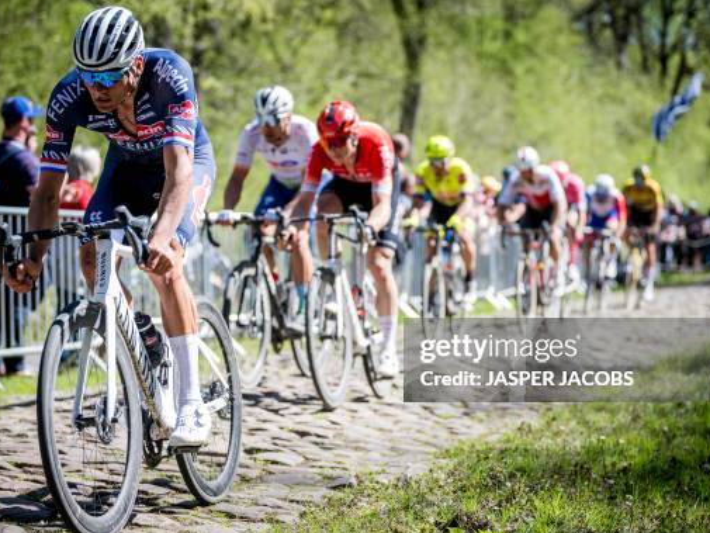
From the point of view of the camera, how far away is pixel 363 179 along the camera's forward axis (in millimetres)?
18845

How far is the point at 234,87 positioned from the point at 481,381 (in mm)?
18314

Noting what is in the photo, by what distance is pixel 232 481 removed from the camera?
442 inches

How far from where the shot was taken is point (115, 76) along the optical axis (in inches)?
374

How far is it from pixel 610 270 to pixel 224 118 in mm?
6655

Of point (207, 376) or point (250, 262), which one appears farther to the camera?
point (250, 262)

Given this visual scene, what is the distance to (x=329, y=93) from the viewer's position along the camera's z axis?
40.8 metres

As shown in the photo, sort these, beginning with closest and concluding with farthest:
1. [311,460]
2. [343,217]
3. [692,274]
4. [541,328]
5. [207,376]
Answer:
[207,376] < [311,460] < [343,217] < [541,328] < [692,274]

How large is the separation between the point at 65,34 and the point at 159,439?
2336 centimetres

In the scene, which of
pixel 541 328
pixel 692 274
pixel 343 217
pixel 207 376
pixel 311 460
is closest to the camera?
pixel 207 376

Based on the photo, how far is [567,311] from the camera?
35.0m

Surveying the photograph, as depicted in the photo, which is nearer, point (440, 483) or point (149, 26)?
point (440, 483)

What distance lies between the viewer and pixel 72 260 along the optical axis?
20937 millimetres

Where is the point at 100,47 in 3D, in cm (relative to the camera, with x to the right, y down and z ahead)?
(-104, -89, 924)

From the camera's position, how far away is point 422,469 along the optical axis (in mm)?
12569

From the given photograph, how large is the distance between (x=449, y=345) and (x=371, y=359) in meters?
6.57

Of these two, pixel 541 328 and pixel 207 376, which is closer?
pixel 207 376

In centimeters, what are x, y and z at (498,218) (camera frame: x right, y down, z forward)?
(187, -62, 2956)

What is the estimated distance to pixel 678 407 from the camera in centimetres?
1702

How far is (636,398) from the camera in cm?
1795

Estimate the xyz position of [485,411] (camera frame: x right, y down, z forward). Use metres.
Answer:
(1.00, 1.11, 17.41)

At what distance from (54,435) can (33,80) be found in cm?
2309

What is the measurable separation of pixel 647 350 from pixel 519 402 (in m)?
6.80
